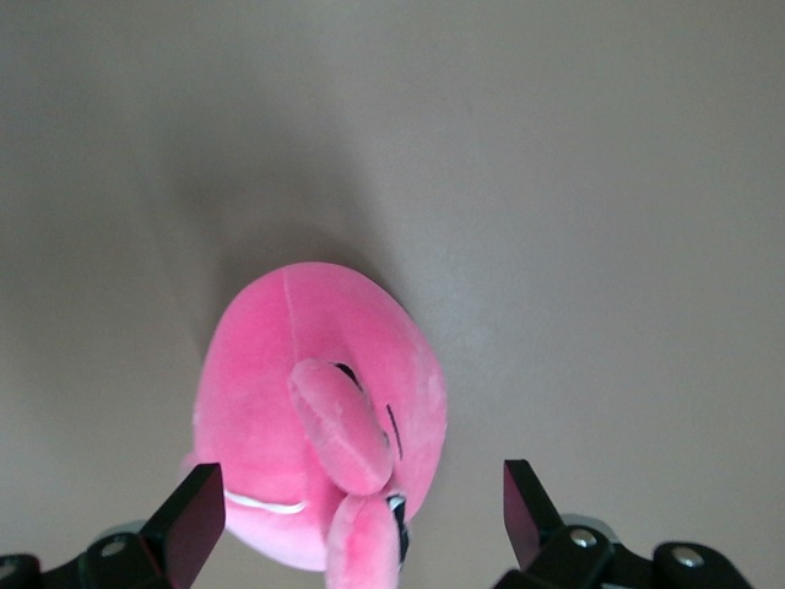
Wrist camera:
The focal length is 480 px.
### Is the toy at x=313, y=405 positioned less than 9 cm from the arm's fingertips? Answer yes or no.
yes

